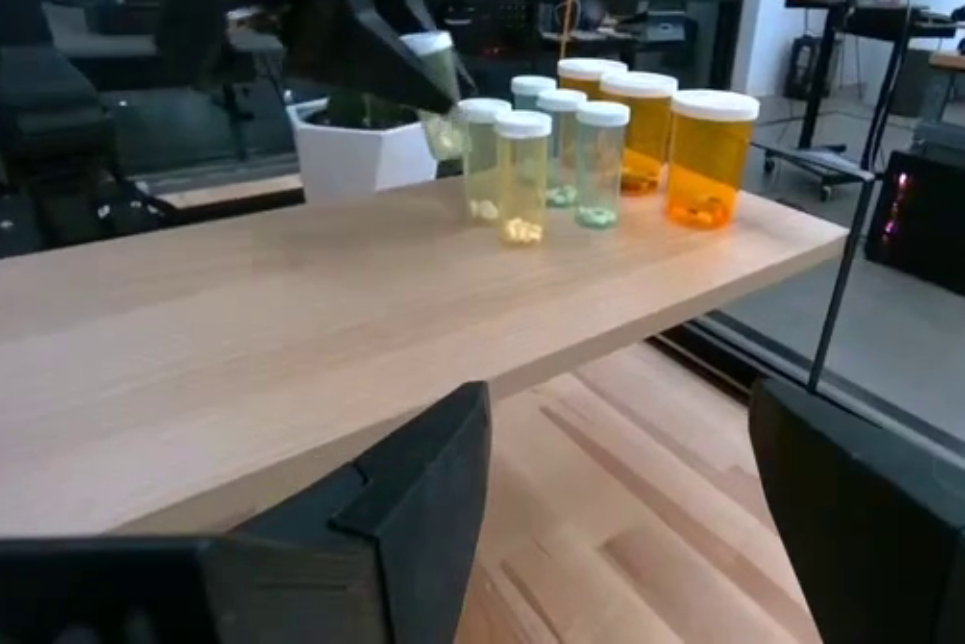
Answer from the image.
Between the small pale bottle at [523, 125] and the white cap at [706, 104], the closer to the fingers is the small pale bottle.
